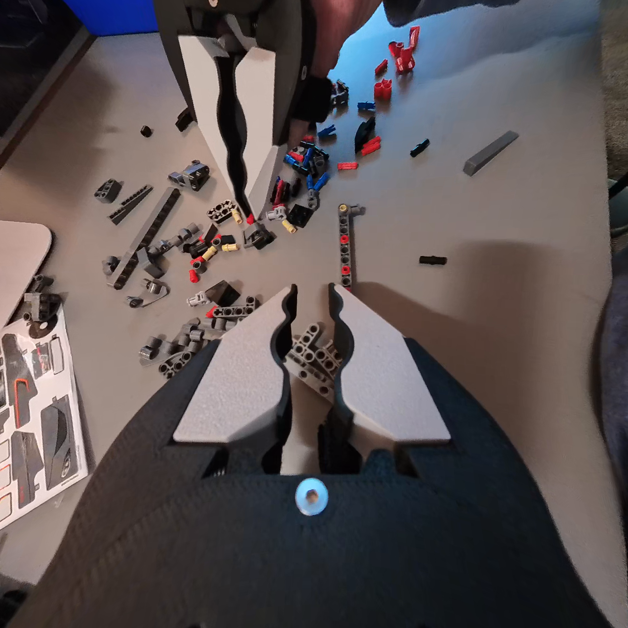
Input: how far the spot at 624,16 from the spot at 563,236
[A] 360 centimeters [B] 113 centimeters [C] 201 centimeters
Output: [C]
Input: how far the spot at 587,260 from the spot at 472,564
[A] 20 centimeters [B] 28 centimeters
Output: [A]
Input: how far the spot at 487,419 from the spot at 424,345
[A] 3 centimeters [B] 5 centimeters [C] 10 centimeters [D] 17 centimeters
Output: [C]
Input: How much larger is the depth of the spot at 624,16 than that of the spot at 424,345?
[A] 459 centimeters [B] 985 centimeters [C] 100 centimeters [D] 214 centimeters
Output: [C]
Input: Is it the spot at 472,564 or the spot at 587,260 that's closer to the camera?
[A] the spot at 587,260 [B] the spot at 472,564
Output: [B]
Input: Check whether the spot at 563,236 lies at a greater depth than the spot at 487,419.
[A] No [B] Yes
Output: [B]
Input: Where along the depth axis is the spot at 572,528, counting from the camera?
[A] 12 centimeters [B] 20 centimeters [C] 7 centimeters [D] 5 centimeters
Output: [A]
